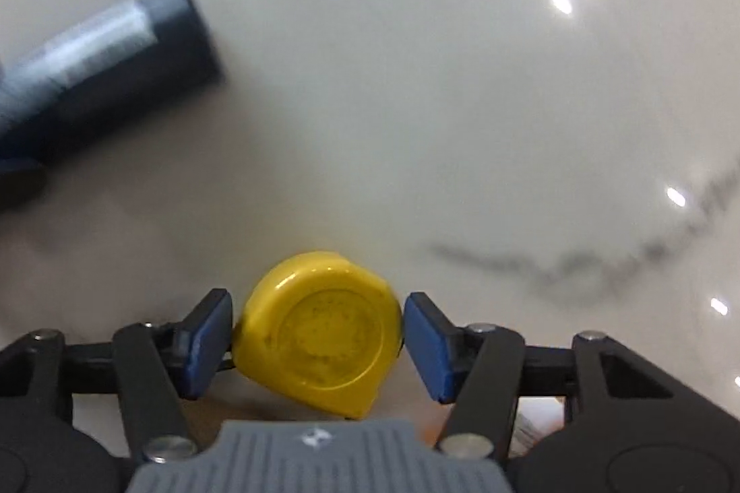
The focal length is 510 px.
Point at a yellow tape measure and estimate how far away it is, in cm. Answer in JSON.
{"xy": [321, 339], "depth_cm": 13.4}
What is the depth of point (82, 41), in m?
0.133
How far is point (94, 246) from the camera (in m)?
0.166
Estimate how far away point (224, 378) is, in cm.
16.2
